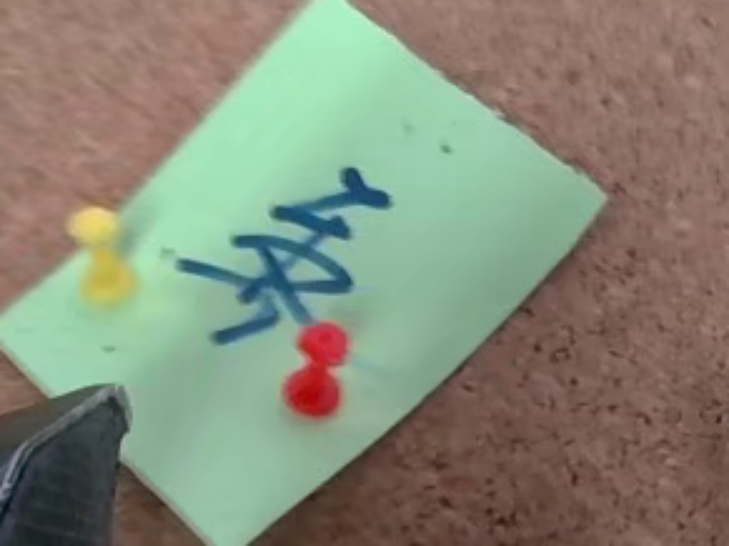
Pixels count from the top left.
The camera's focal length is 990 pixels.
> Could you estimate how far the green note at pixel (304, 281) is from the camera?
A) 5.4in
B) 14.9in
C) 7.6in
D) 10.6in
A
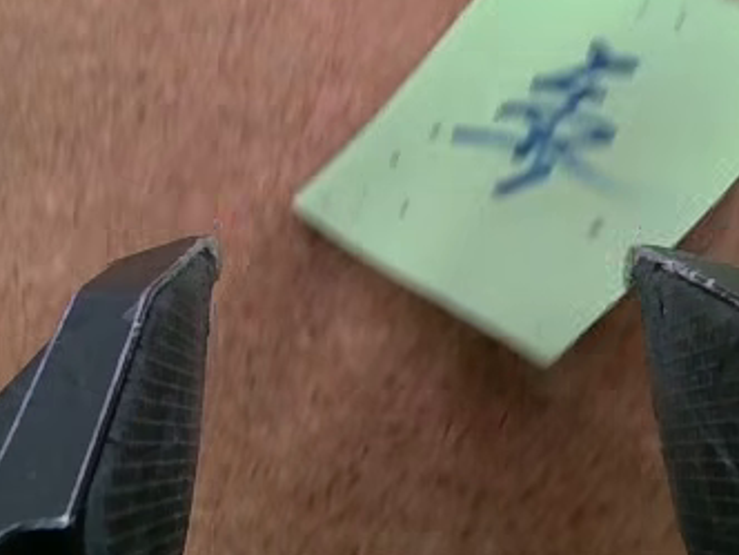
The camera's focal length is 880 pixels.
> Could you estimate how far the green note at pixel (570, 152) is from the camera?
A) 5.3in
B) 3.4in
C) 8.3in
A
